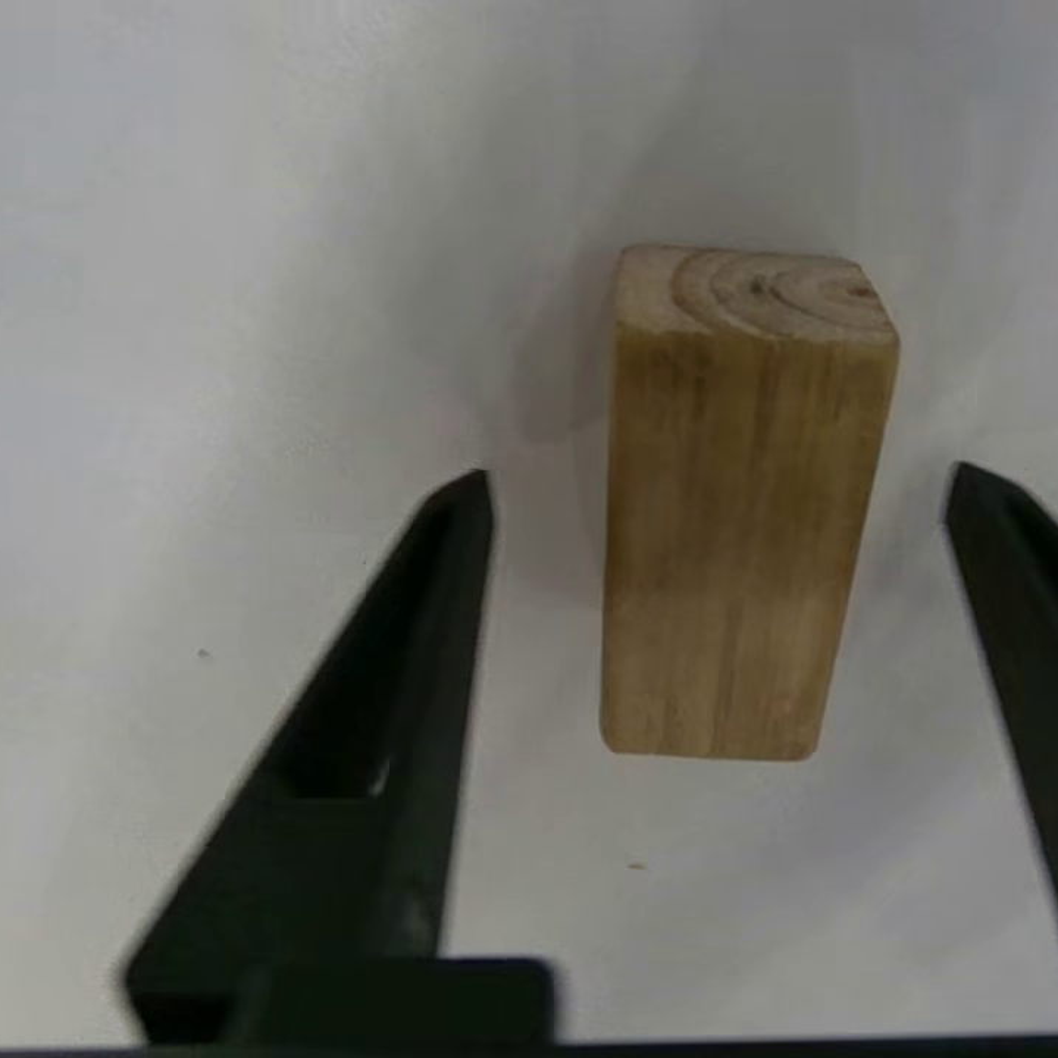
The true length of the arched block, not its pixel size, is 6.4 centimetres.
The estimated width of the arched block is 2.9 centimetres.
